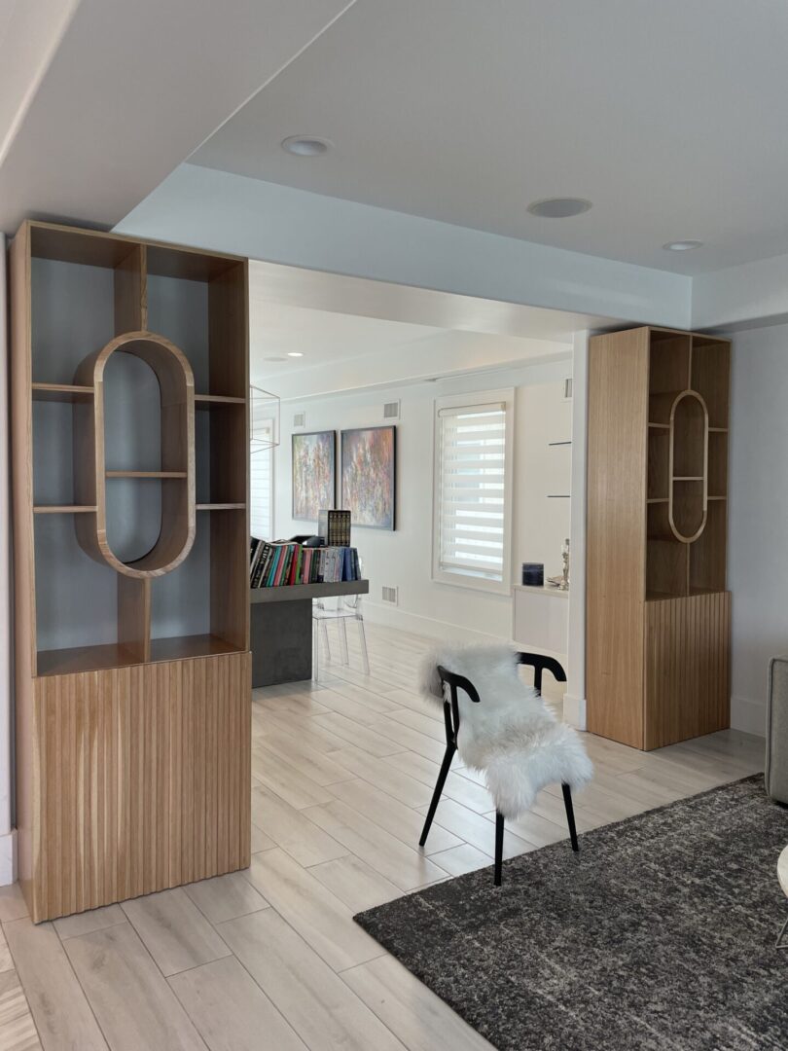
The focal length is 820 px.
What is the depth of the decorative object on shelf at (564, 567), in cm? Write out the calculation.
Endpoints: (565, 538), (563, 590)
Actual size ≈ 34.9 cm
Size in pixels = √((565 − 563)² + (590 − 538)²) = 52 px
Distance from the camera = focal length × actual size ÷ size in pixels = 820 × 34.9 ÷ 52 = 550.3 cm
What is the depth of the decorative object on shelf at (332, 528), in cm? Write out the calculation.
Endpoints: (334, 509), (334, 546)
Actual size ≈ 27.3 cm
Size in pixels = 546 − 509 = 37 px
Distance from the camera = focal length × actual size ÷ size in pixels = 820 × 27.3 ÷ 37 = 605.0 cm
